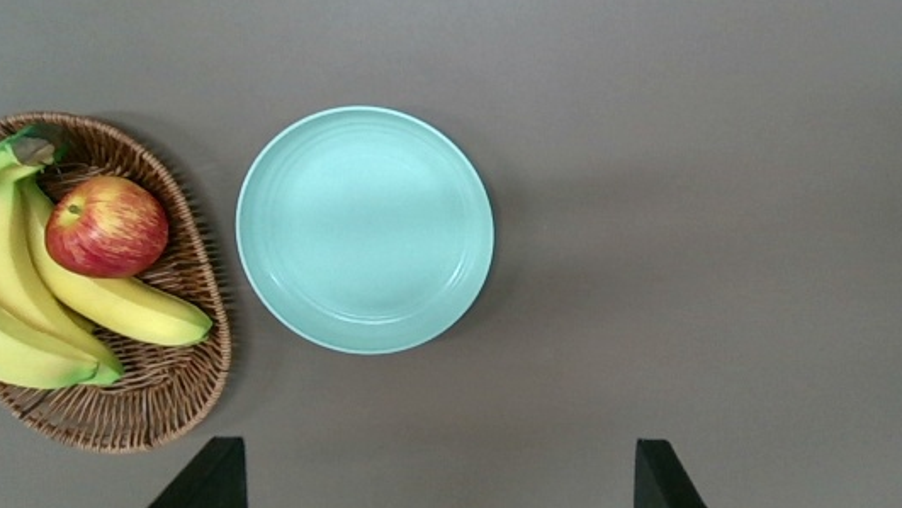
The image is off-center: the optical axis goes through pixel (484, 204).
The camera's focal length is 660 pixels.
Where does the apple lie, in inches, relative to the point between the gripper's closed fingertips? Use camera axes x right, y down, z forward.
-9.9, -1.7, 11.5

